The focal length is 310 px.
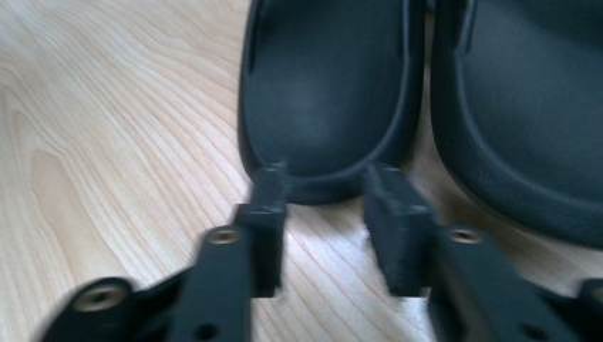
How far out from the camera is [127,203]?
17.4 cm

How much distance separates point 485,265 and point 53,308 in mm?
189

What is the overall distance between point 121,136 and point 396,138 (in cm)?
17.8

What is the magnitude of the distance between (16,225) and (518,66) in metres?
0.268

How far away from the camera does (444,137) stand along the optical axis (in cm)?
10.7

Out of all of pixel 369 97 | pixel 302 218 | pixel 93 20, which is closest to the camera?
pixel 369 97

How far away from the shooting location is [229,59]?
0.717 feet

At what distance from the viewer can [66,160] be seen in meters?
0.202

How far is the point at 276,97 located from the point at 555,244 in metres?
0.132

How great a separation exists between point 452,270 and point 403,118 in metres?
0.066

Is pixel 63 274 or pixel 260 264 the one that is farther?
pixel 63 274

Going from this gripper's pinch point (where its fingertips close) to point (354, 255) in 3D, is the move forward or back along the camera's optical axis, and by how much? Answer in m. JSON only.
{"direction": "forward", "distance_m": 0.021}

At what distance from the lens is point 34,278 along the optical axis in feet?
0.531

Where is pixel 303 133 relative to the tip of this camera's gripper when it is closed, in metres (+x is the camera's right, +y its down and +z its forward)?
(-0.008, -0.022, 0.015)

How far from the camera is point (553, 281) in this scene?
0.114m

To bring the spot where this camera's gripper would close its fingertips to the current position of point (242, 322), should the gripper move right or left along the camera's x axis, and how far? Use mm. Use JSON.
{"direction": "left", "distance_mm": 18}

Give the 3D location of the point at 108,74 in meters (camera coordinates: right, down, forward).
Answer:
(-0.151, -0.075, 0.241)

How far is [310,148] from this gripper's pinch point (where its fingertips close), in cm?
1.8

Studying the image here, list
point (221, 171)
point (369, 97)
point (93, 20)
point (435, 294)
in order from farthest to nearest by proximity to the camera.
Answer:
point (93, 20) > point (221, 171) > point (369, 97) > point (435, 294)

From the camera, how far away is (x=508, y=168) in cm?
9.0

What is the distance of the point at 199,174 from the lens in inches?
6.82

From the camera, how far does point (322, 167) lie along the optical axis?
0.116m

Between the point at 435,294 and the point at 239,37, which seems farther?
the point at 239,37

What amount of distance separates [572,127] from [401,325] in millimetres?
88

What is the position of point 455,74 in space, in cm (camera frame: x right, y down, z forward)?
(5.7, -3.5, 11.3)

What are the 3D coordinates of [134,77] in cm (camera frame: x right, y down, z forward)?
(-12.5, -7.0, 23.2)

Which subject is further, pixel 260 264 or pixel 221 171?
pixel 221 171
